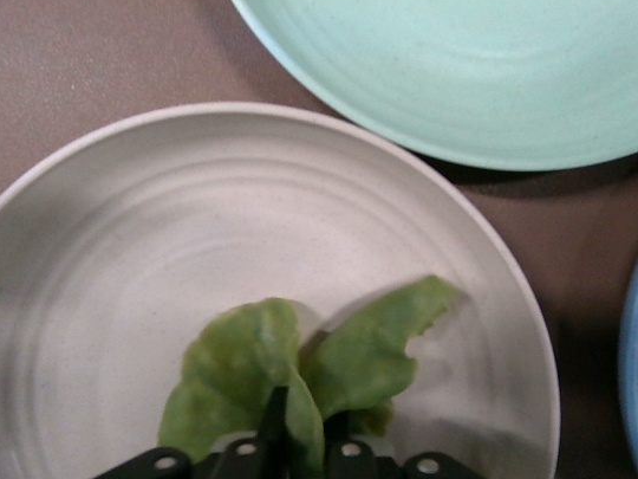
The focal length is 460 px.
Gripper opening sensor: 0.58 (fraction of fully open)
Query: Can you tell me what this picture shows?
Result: A black gripper is at a green, leafy item over an off-white plate, with a mint-green plate nearby.
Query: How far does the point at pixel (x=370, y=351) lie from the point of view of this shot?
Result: 0.143 meters
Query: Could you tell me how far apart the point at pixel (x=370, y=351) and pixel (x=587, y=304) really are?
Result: 0.084 meters
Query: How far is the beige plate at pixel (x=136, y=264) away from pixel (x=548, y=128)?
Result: 0.140 meters
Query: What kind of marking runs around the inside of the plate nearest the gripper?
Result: Faint concentric rings
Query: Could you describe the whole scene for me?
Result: A pale, off-white plate sits on a brownish surface, and a black gripper reaches in from the bottom edge with a green leafy piece between its fingers. Part of a mint-green plate shows at the top right, and a sliver of something blue with a curved edge peeks in at the right.
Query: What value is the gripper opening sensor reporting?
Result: 0.58 of fully open
